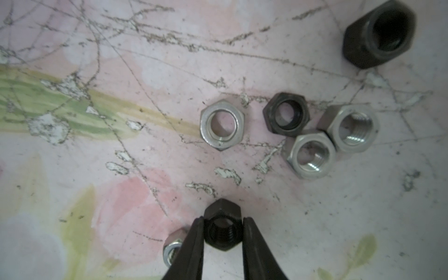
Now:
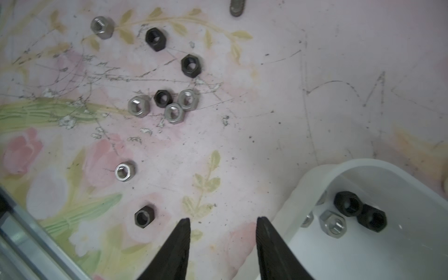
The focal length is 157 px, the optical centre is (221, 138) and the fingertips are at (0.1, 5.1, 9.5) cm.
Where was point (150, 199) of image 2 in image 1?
out of view
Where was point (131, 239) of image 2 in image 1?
out of view
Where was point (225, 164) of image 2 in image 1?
[383, 262]
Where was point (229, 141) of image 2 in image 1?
[404, 222]
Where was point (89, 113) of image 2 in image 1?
[98, 116]
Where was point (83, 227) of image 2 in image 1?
out of view
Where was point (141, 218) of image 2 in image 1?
out of view
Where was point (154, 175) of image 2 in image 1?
[237, 259]
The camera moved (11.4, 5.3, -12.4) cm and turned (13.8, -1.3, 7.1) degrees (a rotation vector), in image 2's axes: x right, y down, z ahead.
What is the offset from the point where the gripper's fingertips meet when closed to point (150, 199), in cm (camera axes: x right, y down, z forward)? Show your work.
Same point in image 1: out of view, so can't triangulate
Depth by eye ≈ 20.8 cm
Right of the camera ≈ -9.4 cm
Down from the camera ≈ 7.5 cm
From the fingertips = (right, down, depth) - fingertips = (-9.4, 7.5, 20.8) - (0.1, 5.1, 9.5) = (-9.5, 2.4, 11.3) cm
Is that point where the fingertips would close? no
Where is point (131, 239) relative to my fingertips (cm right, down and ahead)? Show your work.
Same point in image 1: out of view, so can't triangulate
Depth by eye ≈ 20.6 cm
Right of the camera ≈ -11.9 cm
Down from the camera ≈ 12.4 cm
From the fingertips = (right, down, depth) - fingertips = (-11.9, 12.4, 20.6) - (0.1, 5.1, 9.5) = (-12.0, 7.3, 11.1) cm
Is that point where the fingertips would close? no
